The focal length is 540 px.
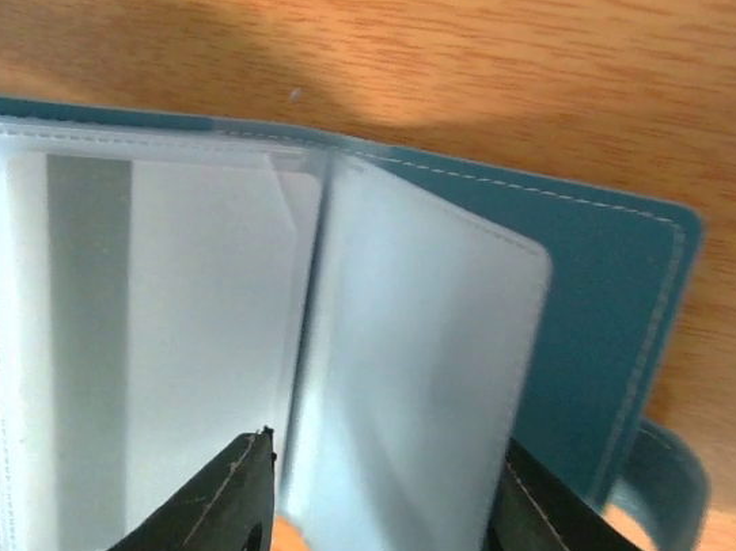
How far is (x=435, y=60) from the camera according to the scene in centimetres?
10.8

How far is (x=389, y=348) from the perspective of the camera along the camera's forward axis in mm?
94

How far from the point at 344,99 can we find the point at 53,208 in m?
0.061

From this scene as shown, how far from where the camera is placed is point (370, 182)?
0.097 metres

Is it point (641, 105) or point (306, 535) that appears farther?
point (306, 535)

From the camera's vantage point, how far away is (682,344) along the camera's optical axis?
0.102 metres

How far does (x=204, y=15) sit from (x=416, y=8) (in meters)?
0.052

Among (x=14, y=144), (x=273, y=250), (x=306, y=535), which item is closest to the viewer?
(x=14, y=144)

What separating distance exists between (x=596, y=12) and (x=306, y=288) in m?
0.077

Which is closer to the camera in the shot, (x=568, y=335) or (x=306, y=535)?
(x=568, y=335)

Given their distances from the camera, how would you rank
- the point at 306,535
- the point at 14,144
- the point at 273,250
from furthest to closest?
1. the point at 306,535
2. the point at 273,250
3. the point at 14,144

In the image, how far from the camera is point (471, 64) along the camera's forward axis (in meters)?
0.105

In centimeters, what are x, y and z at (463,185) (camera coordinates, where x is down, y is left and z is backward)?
(-1.7, -1.8, -10.2)

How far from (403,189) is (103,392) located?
0.228 feet

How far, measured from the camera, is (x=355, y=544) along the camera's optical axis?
108 mm

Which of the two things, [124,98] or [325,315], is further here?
[124,98]

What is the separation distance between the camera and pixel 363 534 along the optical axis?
105 mm

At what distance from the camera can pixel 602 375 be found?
0.100 m

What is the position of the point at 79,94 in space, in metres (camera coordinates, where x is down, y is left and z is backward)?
(-0.049, 0.078, -0.143)

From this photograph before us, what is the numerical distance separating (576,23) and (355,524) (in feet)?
0.346

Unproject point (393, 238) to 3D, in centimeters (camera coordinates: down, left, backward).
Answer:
(-0.6, -0.4, -9.2)

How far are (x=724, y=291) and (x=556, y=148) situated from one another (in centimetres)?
4.1

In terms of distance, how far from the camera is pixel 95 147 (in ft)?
0.289
